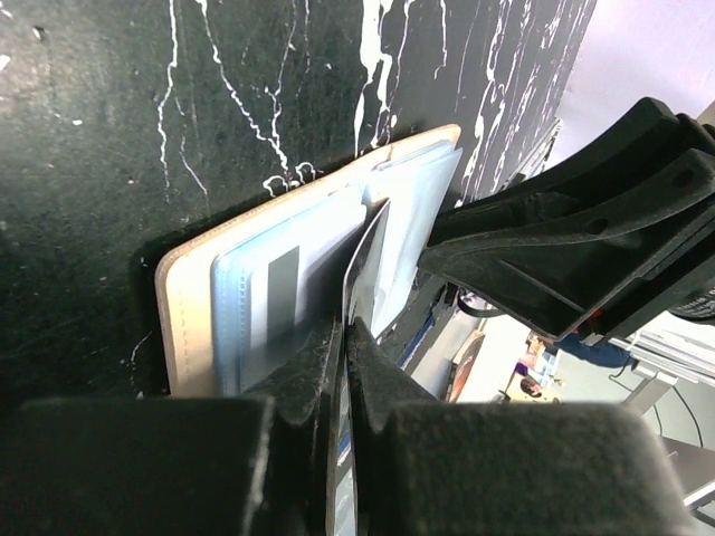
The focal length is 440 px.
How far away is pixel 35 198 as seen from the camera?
63mm

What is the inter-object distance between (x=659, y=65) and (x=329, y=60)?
0.61 m

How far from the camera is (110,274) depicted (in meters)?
0.08

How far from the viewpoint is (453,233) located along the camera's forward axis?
8.95 inches

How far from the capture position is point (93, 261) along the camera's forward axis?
0.08 metres

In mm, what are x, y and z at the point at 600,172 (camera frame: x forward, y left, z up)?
(201, -116, 46)

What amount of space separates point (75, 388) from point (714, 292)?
0.24 m

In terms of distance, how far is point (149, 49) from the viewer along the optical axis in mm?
69

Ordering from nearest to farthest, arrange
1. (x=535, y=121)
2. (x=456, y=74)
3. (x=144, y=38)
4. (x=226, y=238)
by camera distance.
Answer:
(x=144, y=38), (x=226, y=238), (x=456, y=74), (x=535, y=121)

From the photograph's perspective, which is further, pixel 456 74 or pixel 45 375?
pixel 456 74

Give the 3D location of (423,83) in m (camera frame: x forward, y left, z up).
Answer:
(0.168, -0.029, 0.072)

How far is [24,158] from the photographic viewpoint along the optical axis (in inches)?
2.35

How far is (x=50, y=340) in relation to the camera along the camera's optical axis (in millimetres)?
74

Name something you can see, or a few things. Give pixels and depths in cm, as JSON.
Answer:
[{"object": "thin credit card", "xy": [366, 251], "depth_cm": 15.7}]

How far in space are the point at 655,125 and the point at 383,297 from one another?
0.453 feet

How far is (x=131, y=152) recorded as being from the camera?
0.241 ft

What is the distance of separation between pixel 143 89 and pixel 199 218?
0.096 feet
